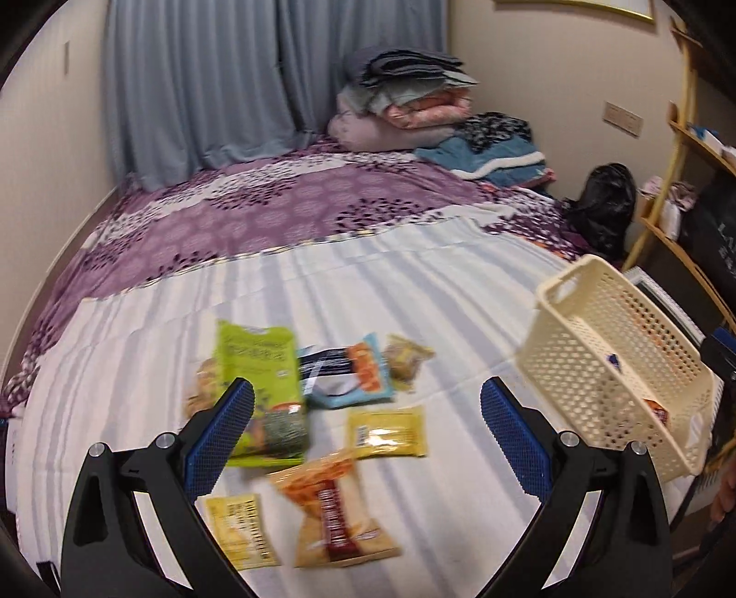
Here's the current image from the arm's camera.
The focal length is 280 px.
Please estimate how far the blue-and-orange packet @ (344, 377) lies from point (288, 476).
approximately 0.117 metres
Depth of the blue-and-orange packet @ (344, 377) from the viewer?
approximately 0.282 metres
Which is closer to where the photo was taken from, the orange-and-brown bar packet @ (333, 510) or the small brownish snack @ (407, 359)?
the orange-and-brown bar packet
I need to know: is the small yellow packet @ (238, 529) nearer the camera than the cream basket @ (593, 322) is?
yes
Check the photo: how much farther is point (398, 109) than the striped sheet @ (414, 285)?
approximately 0.590 metres
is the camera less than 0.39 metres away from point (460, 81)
no
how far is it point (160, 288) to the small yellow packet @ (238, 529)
approximately 0.564 metres
